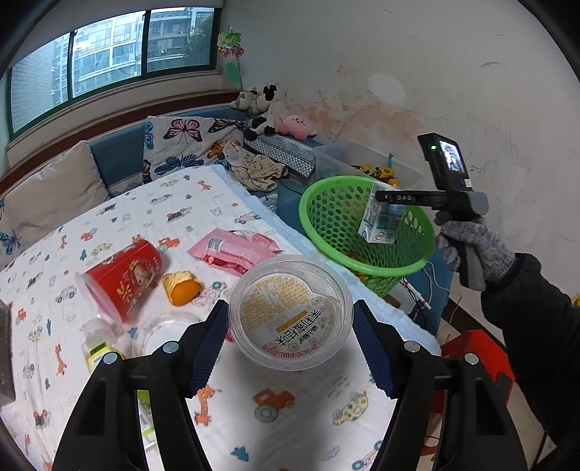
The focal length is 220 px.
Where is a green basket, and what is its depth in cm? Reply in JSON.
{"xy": [331, 210], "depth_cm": 51.7}
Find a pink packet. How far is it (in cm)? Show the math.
Pixel: (234, 254)
Edges: (224, 270), (237, 235)
Size in the image = sqrt((237 - 224)^2 + (270 - 235)^2) = 37 px
Real size ≈ 5.4 cm
Depth = focal length * real size / size in the image = 220 * 5.4 / 37 = 32.1 cm
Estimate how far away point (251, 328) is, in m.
0.114
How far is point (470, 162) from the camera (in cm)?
64.7
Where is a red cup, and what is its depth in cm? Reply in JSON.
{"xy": [115, 283], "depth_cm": 19.6}
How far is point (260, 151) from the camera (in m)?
1.233
